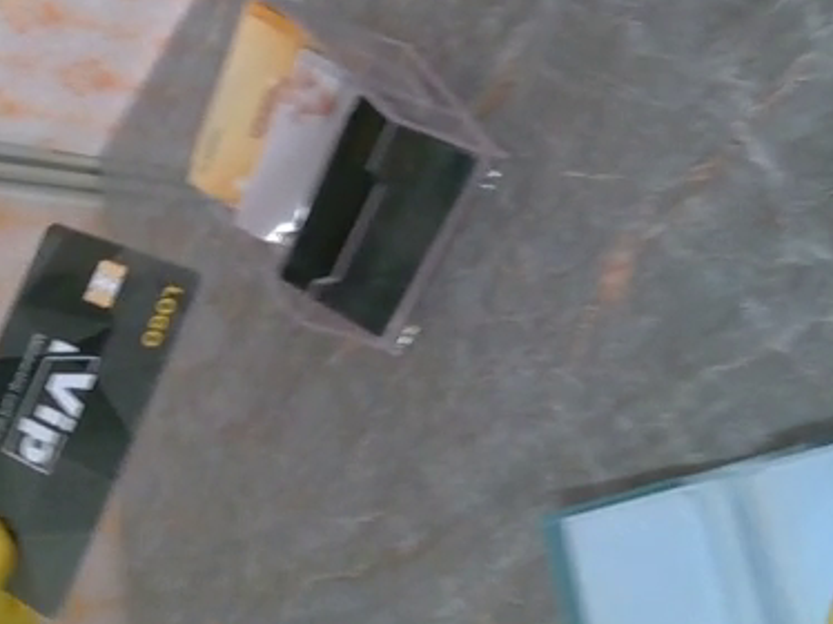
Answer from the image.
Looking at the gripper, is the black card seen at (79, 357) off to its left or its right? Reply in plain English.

Left, no doubt.

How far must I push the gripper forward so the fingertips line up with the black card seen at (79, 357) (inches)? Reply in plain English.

4.5in or so.

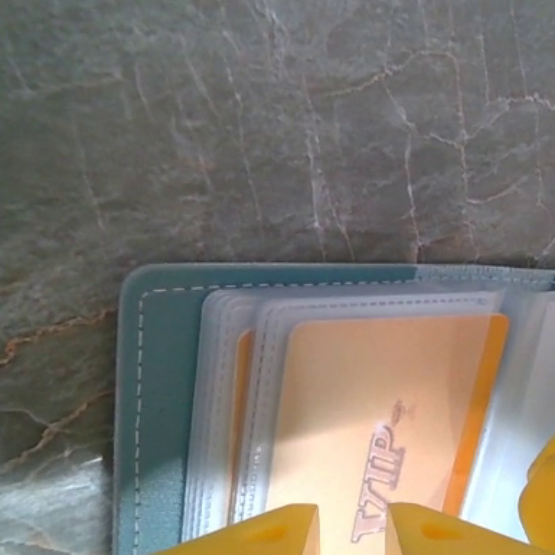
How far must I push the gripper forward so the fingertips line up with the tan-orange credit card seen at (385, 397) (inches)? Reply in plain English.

1.0in or so.

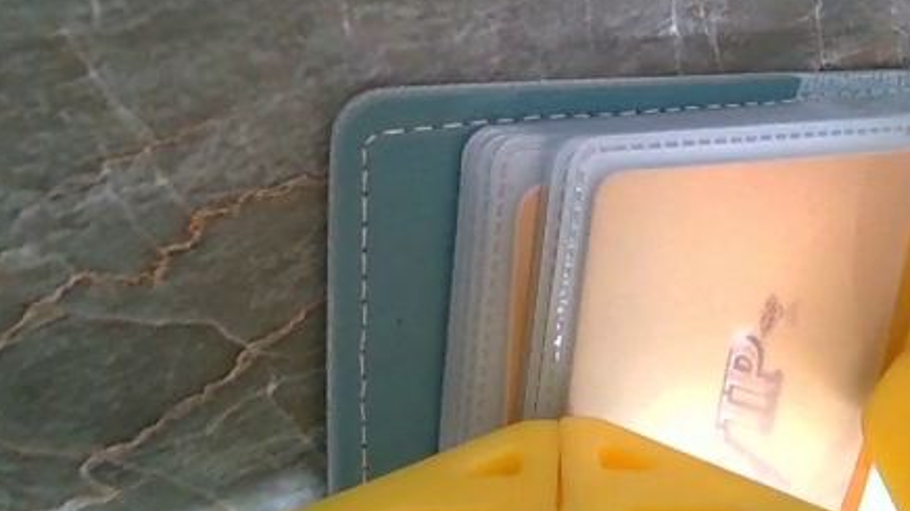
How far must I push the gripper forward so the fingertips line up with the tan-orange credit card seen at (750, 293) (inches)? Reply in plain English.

0.5in or so.

